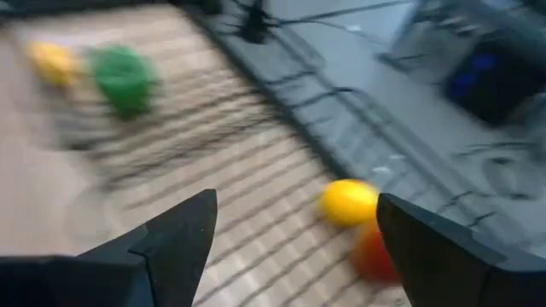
With respect to the gripper tips, the lateral displacement of the lemon at (350,196) is 0.074m right.
The gripper's remaining advance to be level with the lemon at (350,196) is 0.178m.
